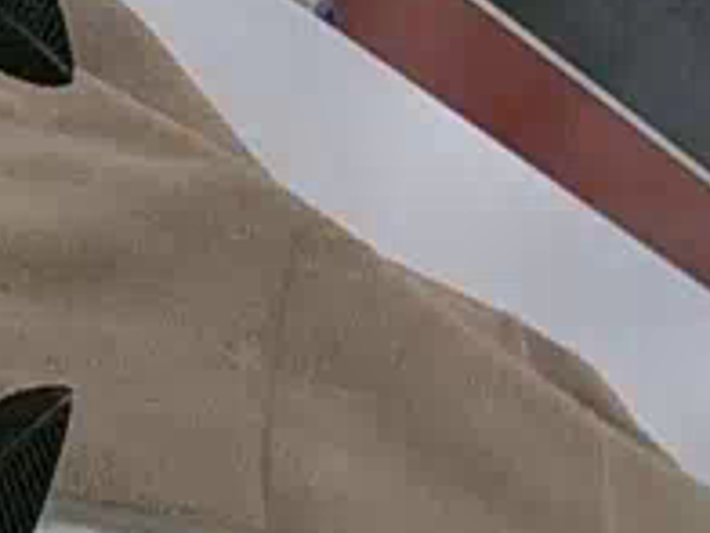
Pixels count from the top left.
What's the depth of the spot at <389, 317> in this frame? It's roughly 42.8 cm from the lens.
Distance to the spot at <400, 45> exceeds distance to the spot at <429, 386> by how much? It's 200.9 cm farther away.
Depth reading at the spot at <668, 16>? That's 458.2 cm.
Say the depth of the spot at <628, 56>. Looks like 371.8 cm.
